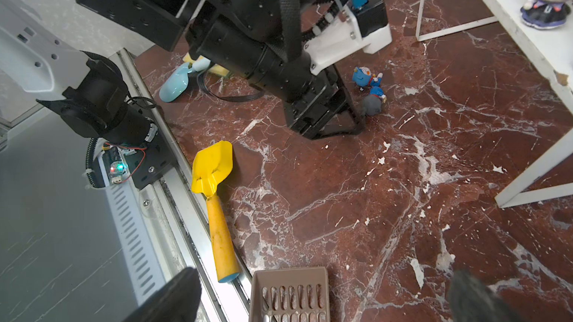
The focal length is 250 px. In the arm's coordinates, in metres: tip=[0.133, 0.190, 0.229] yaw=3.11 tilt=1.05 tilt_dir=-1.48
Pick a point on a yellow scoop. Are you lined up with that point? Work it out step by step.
Yellow scoop: pixel (214, 159)
Where the gripper would land if lowered vertically: (362, 297)
Error right in the picture ≈ -0.205 m
Error up in the picture ≈ 0.173 m
Picture right, in the arm's axes = (cos(yaw), sin(yaw)) = (cos(3.11), sin(3.11)) = (-1.000, 0.032)
Picture up, in the arm's axes = (-sin(yaw), cos(yaw)) = (-0.032, -1.000)
Move = error right * picture right + error up * picture up = -0.205 * (-1.000, 0.032) + 0.173 * (-0.032, -1.000) = (0.199, -0.180) m
Target = tip + move = (0.133, 0.190) + (0.199, -0.180) = (0.332, 0.010) m
Length of the move = sqrt(0.199^2 + (-0.180)^2) = 0.268 m
Lined up (within 0.02 m)? 0.268 >= 0.02, so no
